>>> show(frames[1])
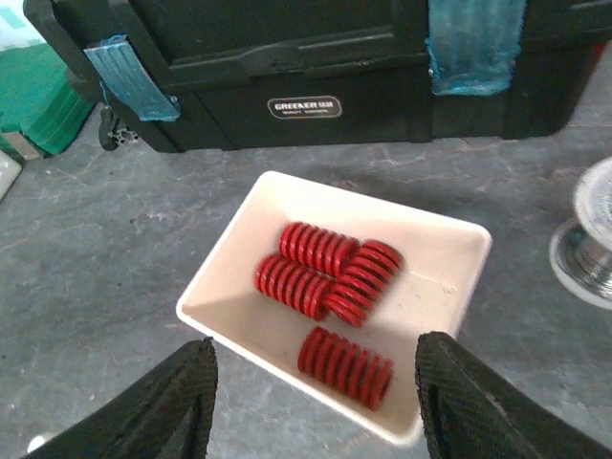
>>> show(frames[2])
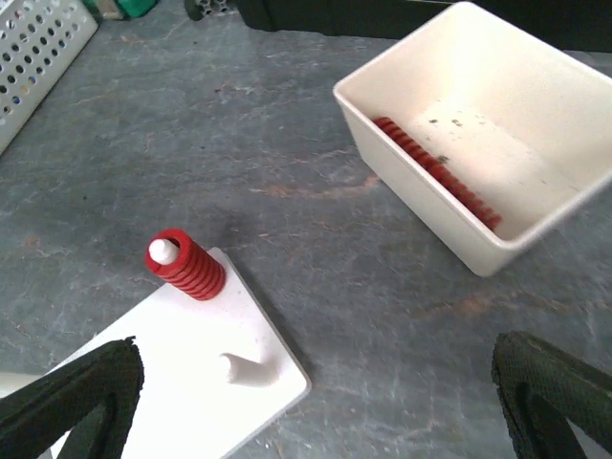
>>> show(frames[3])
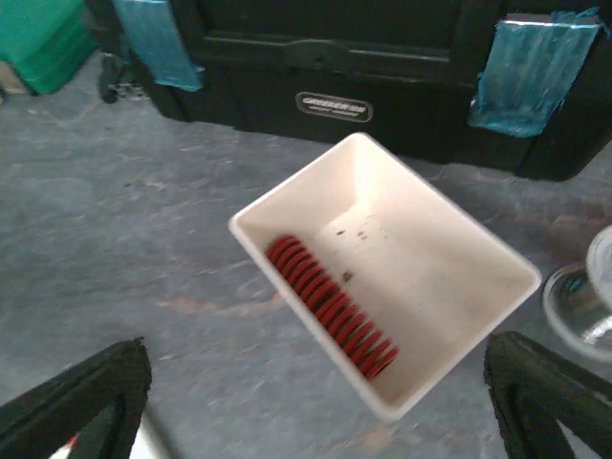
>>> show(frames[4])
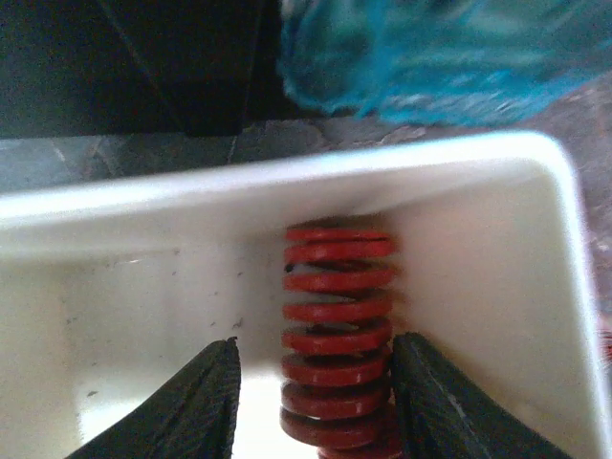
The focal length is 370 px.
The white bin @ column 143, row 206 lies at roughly 47 millimetres from the camera.
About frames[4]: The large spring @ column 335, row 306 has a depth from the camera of 84 millimetres.
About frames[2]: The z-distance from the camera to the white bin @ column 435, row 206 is 207 millimetres.
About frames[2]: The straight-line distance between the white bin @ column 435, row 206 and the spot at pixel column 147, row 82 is 342 millimetres.
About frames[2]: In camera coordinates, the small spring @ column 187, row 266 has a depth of 215 millimetres.
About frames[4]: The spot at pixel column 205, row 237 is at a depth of 95 millimetres.
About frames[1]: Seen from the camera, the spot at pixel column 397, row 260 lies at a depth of 238 millimetres.
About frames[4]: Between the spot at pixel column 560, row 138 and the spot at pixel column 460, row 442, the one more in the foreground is the spot at pixel column 460, row 442.
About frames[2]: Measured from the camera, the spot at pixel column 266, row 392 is 219 millimetres away.
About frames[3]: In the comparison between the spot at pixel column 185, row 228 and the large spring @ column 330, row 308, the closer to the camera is the large spring @ column 330, row 308.
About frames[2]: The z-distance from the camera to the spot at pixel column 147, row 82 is 400 millimetres.
